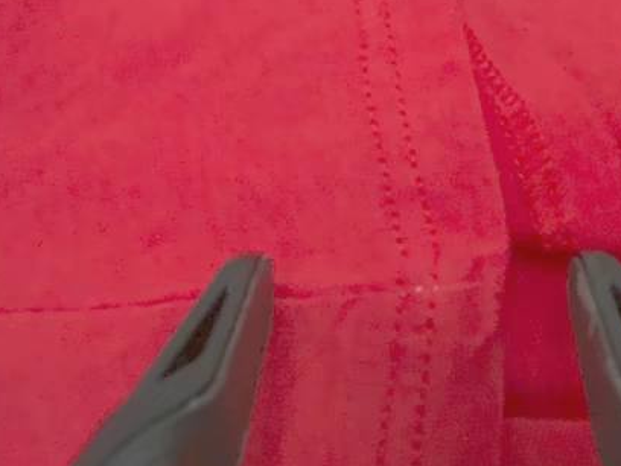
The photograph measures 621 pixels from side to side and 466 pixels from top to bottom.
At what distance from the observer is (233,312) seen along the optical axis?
0.317 feet

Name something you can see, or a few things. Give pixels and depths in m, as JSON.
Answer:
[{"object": "hem", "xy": [449, 183], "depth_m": 0.111}]

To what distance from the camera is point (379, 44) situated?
0.122 m

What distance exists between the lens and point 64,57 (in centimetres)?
13.6

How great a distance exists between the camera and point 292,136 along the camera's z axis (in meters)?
0.121

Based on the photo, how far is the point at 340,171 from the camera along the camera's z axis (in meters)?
0.117

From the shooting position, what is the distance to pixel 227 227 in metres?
0.120

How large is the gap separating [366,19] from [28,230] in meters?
0.065

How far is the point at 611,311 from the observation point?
89 millimetres

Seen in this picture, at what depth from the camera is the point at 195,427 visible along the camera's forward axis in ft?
0.272

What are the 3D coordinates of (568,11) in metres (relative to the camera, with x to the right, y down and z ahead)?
(0.049, -0.043, 0.136)

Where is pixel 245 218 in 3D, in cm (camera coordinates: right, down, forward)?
(-1.0, -0.2, 11.9)

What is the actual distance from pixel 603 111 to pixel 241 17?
65 mm
